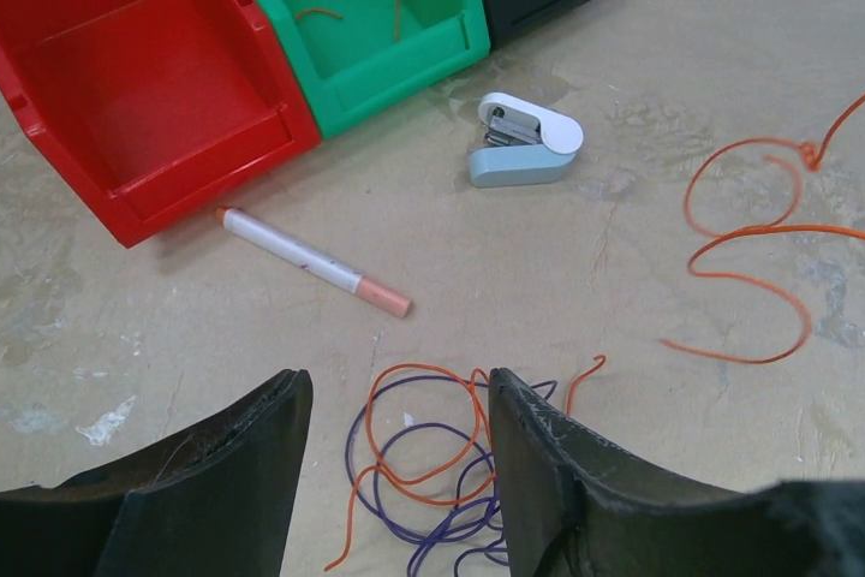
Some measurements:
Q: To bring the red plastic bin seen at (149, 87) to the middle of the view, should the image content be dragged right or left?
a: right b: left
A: a
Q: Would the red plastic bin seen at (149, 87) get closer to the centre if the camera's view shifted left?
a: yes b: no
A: a
